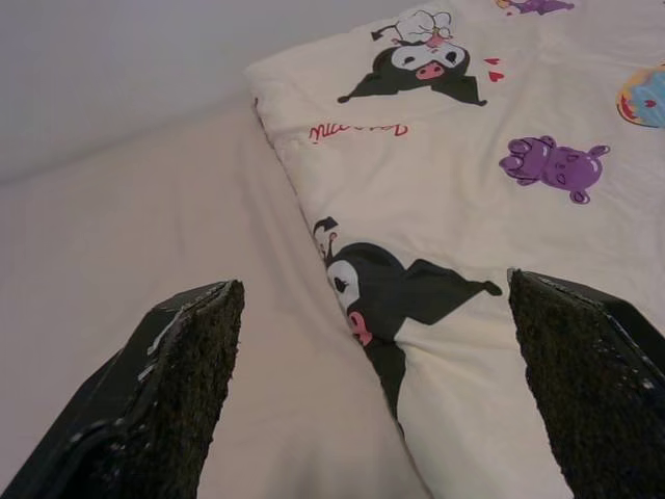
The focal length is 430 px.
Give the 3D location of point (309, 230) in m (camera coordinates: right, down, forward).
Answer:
(-0.034, -0.025, 0.548)

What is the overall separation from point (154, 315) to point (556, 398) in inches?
3.12

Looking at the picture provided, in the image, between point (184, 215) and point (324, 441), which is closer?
point (324, 441)

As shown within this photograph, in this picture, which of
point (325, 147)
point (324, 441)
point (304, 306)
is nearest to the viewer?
point (324, 441)

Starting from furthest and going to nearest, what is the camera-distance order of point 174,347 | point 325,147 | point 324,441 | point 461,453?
point 325,147, point 324,441, point 461,453, point 174,347

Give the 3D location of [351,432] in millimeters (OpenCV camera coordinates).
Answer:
(15, 170, 388)

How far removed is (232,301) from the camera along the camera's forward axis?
0.101 m

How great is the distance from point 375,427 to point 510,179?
0.309 meters

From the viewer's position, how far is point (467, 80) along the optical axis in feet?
2.010

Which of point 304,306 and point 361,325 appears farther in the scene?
point 304,306

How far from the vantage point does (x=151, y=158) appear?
0.786m

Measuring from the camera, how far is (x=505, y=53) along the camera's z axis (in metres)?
0.638

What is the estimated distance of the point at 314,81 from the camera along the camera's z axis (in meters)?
0.691

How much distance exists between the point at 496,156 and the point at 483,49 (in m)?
0.251

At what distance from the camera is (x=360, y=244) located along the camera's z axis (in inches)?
18.20

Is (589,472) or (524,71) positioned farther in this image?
(524,71)

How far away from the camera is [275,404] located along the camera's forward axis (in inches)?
16.44

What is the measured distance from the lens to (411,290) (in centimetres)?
41.0

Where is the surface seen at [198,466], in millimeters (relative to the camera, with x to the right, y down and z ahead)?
(-25, 41, 78)

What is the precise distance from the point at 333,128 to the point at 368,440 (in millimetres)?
411

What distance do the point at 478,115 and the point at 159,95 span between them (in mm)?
604

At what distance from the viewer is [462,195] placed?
18.69 inches

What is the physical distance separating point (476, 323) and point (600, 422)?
1.037 feet
